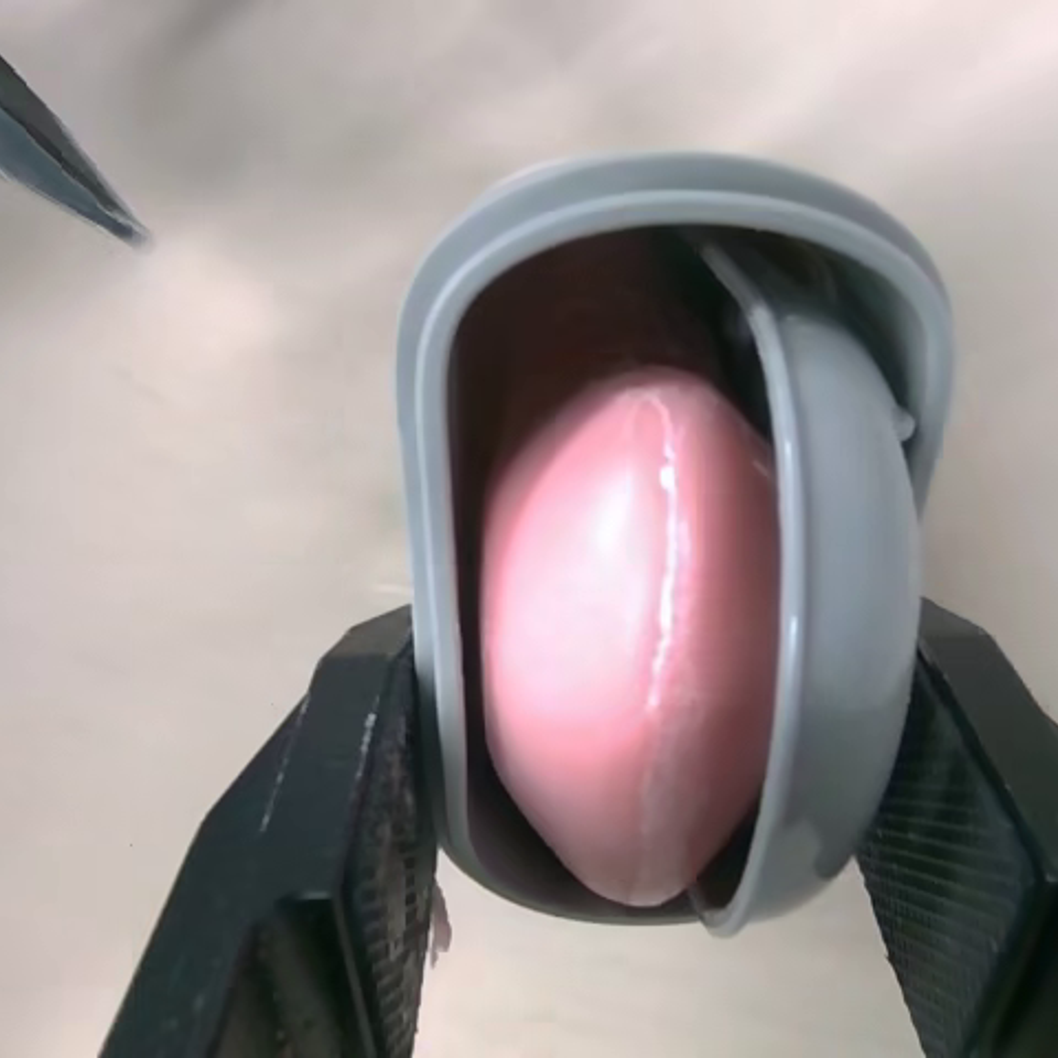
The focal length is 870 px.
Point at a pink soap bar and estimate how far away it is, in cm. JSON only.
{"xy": [631, 563], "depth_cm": 6.1}
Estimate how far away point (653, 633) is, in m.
0.060
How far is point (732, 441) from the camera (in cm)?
6.4
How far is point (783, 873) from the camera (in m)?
0.066
